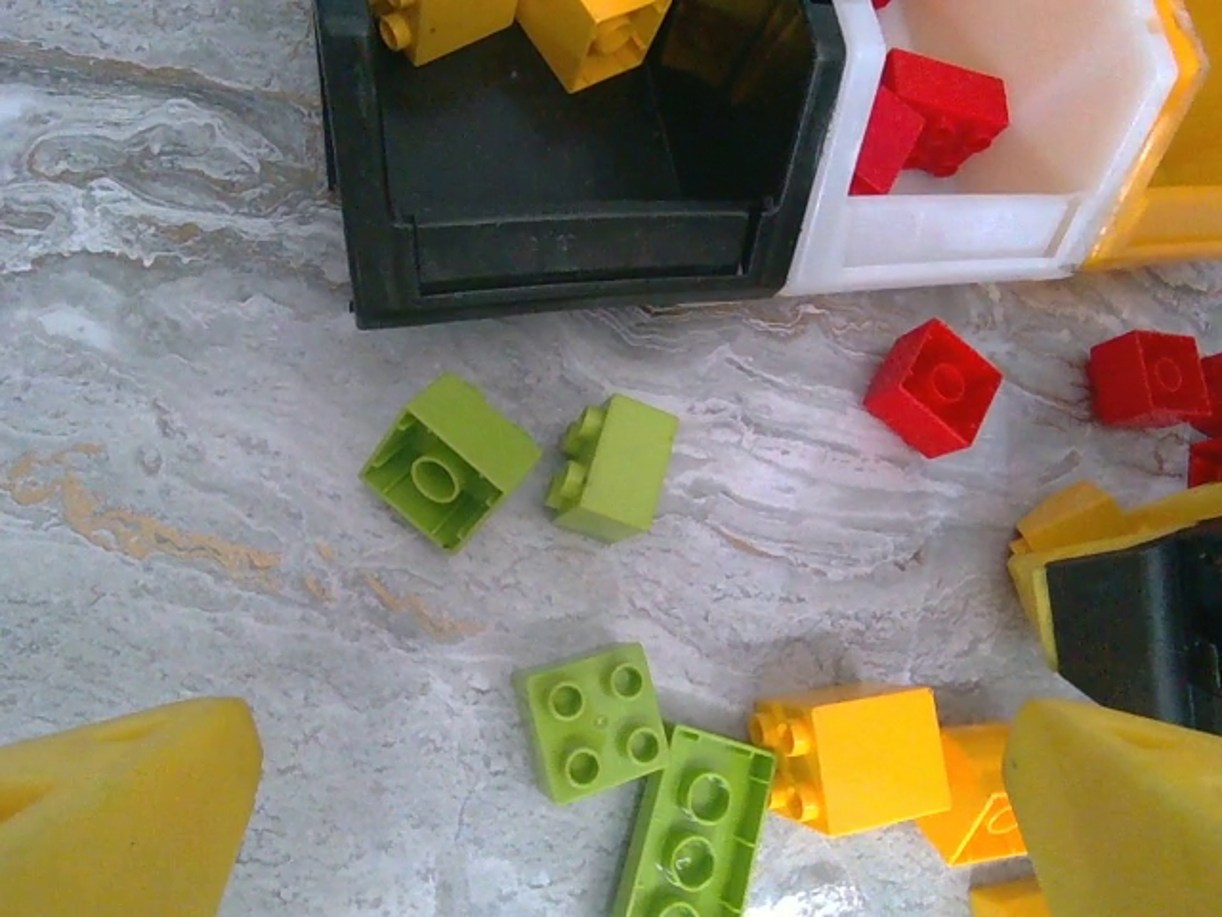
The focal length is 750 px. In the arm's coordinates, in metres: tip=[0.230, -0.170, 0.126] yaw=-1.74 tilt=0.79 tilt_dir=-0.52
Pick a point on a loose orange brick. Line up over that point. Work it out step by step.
Loose orange brick: at (860, 755)
Where the gripper would land: (488, 705)
Offset right in the image ≈ 0.091 m
Offset up in the image ≈ -0.012 m
Image right, in the arm's axes = (cos(yaw), sin(yaw)) = (cos(-1.74), sin(-1.74)) = (-0.168, -0.986)
Image up, in the arm's axes = (-sin(yaw), cos(yaw)) = (0.986, -0.168)
Move = offset right × image right + offset up × image up = 0.091 × (-0.168, -0.986) + (-0.012) × (0.986, -0.168) = (-0.027, -0.088) m
New position = tip + move = (0.230, -0.170) + (-0.027, -0.088) = (0.203, -0.258) m
Length of the move = √((-0.027)² + (-0.088)²) = 0.092 m
Lined up before the move (within 0.02 m)? 0.092 ≥ 0.02, so no
